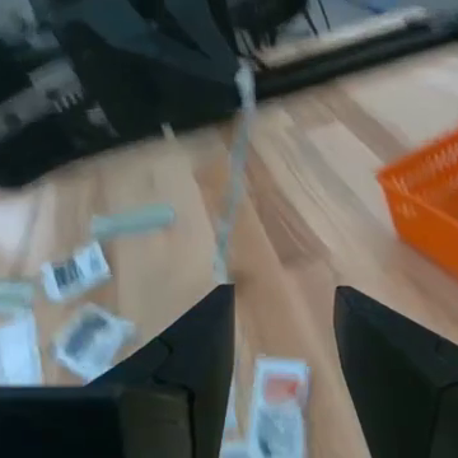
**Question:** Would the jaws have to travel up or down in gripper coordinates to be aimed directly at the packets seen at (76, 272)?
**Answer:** It's down.

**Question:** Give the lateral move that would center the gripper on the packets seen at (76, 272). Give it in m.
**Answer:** That's 0.166 metres left.

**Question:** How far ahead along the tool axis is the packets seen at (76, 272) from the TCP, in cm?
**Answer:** 23.5 centimetres forward.

